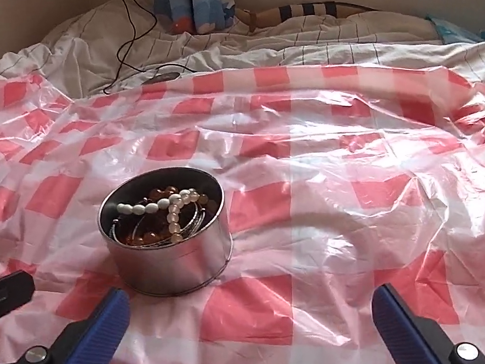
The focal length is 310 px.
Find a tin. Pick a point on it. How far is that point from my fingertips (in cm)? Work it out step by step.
Where the fingertips would meet: pixel (254, 290), depth ≈ 12.9 cm
Tin: pixel (173, 266), depth ≈ 19.2 cm
Forward = object depth − fingertip depth = 19.2 − 12.9 = 6.3 cm
Right of the fingertips ≈ -5.2 cm
Down from the fingertips ≈ 0.2 cm
Total distance = √(forward² + right² + down²) = √(6.3² + (-5.2)² + 0.2²) = 8.2 cm
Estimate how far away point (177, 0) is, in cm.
71.2
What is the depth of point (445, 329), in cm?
13.9
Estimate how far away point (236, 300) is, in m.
0.19
